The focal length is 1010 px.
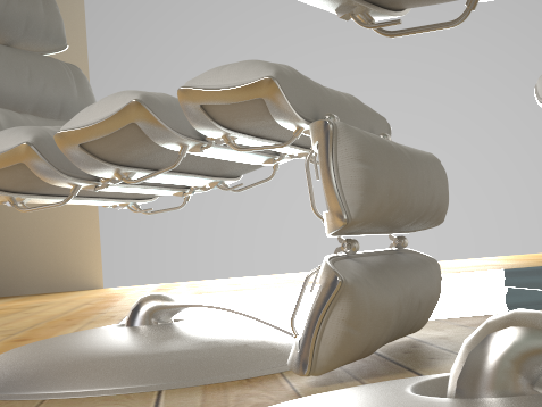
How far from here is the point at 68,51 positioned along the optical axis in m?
6.94

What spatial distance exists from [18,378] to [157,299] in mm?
243

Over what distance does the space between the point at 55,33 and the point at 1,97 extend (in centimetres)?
29

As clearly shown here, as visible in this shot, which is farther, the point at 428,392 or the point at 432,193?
the point at 432,193

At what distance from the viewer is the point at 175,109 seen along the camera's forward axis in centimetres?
129

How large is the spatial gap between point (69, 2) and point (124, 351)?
19.6 feet

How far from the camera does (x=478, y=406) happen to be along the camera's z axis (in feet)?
1.75

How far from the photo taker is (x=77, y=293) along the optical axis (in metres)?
6.05

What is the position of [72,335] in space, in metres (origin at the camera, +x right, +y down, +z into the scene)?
(-0.28, 0.19, 1.46)

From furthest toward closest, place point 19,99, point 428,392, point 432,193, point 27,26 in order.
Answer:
point 27,26 → point 19,99 → point 432,193 → point 428,392

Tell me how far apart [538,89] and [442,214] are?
0.86 feet

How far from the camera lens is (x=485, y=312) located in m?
2.03

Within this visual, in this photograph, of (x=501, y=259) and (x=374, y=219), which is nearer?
(x=374, y=219)

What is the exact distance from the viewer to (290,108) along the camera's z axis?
3.86ft

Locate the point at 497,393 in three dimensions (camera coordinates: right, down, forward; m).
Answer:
(0.13, 0.11, 0.57)

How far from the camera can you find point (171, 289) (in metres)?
5.46

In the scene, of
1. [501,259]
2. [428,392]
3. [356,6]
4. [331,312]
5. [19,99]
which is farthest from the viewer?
[501,259]

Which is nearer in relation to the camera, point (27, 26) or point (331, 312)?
point (331, 312)

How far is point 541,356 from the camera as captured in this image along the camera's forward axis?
562mm

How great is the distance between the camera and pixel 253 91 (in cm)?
116

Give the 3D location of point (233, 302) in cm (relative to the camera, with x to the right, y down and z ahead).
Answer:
(-12, 33, 332)

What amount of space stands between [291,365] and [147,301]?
38 centimetres

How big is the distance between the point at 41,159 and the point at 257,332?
14.9 inches
